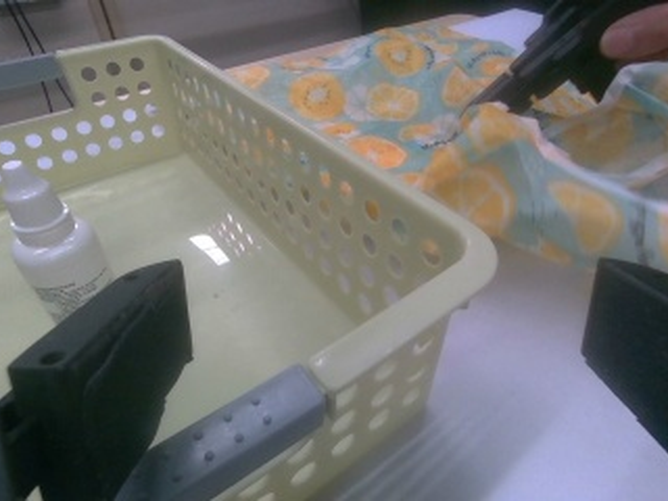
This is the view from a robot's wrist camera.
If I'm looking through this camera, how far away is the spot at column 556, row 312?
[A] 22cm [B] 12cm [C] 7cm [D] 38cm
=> [A] 22cm
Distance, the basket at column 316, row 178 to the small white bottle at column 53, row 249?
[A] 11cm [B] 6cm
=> [A] 11cm
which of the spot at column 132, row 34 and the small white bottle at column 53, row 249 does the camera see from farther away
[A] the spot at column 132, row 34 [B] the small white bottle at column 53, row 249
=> [A] the spot at column 132, row 34
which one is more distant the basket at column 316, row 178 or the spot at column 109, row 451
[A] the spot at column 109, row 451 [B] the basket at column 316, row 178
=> [B] the basket at column 316, row 178
